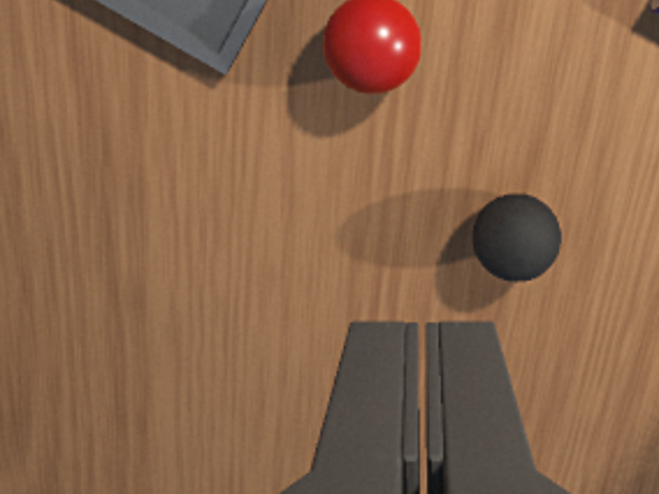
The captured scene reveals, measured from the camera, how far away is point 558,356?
0.409 metres

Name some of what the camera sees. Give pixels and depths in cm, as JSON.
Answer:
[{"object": "ball", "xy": [372, 45], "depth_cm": 29.5}]

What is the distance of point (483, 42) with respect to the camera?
0.330m

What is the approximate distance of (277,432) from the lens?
45.4cm

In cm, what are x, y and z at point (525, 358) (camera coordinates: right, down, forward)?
(10.9, 6.2, 41.2)

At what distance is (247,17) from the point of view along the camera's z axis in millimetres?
326

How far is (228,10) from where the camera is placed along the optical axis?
1.094 ft

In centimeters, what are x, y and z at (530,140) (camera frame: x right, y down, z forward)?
(9.7, -5.1, 35.0)

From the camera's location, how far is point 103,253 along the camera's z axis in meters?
0.406

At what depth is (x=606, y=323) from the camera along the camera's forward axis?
396 millimetres

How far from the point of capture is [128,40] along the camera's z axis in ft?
1.144
